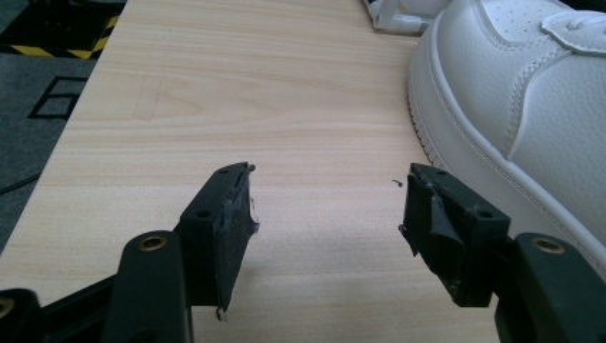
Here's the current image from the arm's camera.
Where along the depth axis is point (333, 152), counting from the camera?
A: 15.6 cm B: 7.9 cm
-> A
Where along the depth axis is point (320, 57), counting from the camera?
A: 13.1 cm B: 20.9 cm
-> B
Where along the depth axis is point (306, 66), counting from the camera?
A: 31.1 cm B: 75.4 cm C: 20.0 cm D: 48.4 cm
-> C
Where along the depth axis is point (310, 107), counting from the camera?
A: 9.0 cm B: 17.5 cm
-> B
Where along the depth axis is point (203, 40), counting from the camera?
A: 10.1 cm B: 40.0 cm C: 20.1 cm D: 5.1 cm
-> C
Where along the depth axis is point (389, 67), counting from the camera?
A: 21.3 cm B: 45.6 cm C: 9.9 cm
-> A
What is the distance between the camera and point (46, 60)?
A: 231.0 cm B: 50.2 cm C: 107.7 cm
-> C
